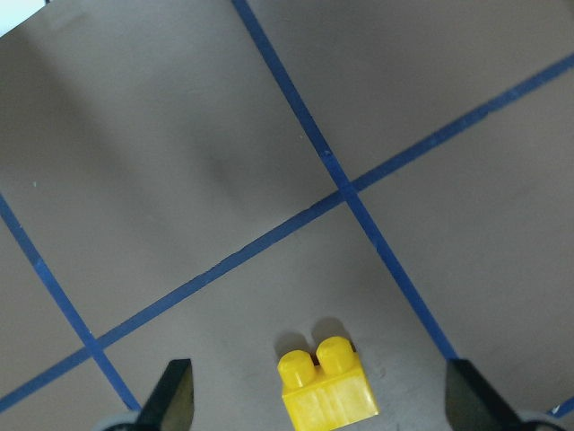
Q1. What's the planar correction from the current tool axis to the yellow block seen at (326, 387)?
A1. right by 1.4 cm / down by 8.1 cm

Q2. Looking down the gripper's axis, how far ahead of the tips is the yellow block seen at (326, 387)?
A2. 13.3 cm

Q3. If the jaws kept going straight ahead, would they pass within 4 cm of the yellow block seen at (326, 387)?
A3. nope

